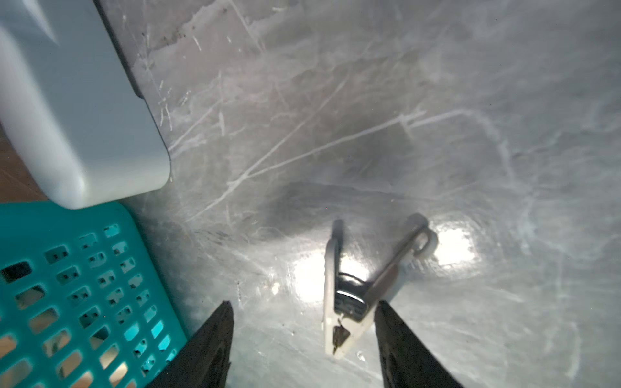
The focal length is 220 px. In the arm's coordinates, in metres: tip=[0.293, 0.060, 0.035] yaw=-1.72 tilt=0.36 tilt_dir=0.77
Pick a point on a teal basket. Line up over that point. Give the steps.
Teal basket: at (91, 328)
Spot straight below the gripper: (318, 277)
Error right in the image ≈ -0.097 m
Error up in the image ≈ -0.013 m
Image right, in the arm's axes = (cos(yaw), sin(yaw)) = (cos(-1.72), sin(-1.72)) = (-0.149, -0.989)
Image up, in the arm's axes = (-sin(yaw), cos(yaw)) = (0.989, -0.149)
Move = error right · image right + error up · image up = -0.097 · (-0.149, -0.989) + (-0.013) · (0.989, -0.149) = (0.002, 0.098) m
Target = tip + move = (0.293, 0.060) + (0.002, 0.098) = (0.295, 0.158) m
Distance to move = √(0.002² + 0.098²) = 0.098 m
Already lined up (within 0.02 m)? 0.098 ≥ 0.02, so no
